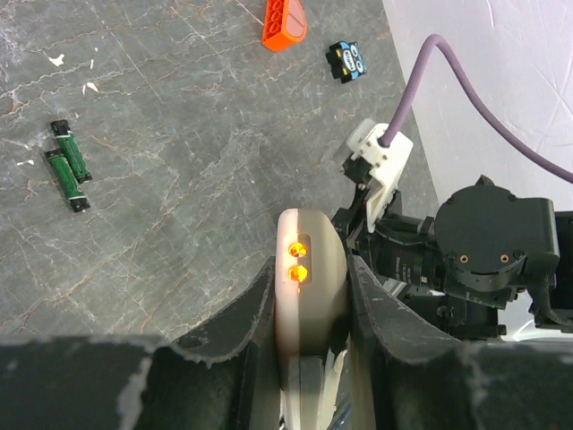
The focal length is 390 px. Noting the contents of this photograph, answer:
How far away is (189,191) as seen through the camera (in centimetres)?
34.0

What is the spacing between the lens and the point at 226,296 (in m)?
0.352

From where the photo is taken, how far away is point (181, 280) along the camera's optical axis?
0.323 m

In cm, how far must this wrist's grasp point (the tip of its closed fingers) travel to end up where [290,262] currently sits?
4.0

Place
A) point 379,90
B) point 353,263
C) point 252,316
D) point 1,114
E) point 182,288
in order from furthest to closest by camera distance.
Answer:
point 379,90 > point 182,288 > point 1,114 > point 353,263 > point 252,316

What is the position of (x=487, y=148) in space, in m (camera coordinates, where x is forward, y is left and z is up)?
(0.697, -0.380, 0.126)

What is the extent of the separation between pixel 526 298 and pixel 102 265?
0.456 metres

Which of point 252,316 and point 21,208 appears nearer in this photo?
point 252,316

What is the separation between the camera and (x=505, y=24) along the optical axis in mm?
622

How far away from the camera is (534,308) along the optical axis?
0.260 m

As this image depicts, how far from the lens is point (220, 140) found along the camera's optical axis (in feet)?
1.226

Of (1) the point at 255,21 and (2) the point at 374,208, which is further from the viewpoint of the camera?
(1) the point at 255,21

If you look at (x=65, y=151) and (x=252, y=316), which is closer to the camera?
(x=252, y=316)

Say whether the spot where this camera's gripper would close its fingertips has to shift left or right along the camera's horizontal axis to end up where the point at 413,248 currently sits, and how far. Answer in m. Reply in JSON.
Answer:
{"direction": "right", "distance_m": 0.090}

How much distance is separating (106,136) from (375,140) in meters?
0.197

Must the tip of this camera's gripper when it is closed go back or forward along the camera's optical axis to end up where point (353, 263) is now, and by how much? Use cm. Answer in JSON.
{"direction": "back", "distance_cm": 2.0}

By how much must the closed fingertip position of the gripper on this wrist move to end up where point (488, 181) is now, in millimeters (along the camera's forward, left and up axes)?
(94, -121, 41)

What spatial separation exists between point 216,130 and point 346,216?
15.3 centimetres

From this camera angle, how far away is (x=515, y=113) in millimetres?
654

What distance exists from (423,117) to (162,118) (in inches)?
22.53

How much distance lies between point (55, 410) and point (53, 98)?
0.293 metres

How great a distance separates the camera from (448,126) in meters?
0.727

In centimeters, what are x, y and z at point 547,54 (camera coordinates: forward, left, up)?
(59.9, -43.1, 26.6)

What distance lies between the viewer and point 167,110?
0.336 m

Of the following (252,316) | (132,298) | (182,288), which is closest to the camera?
(252,316)

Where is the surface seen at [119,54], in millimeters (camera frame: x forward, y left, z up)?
(313, 129, 125)

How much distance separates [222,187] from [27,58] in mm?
167
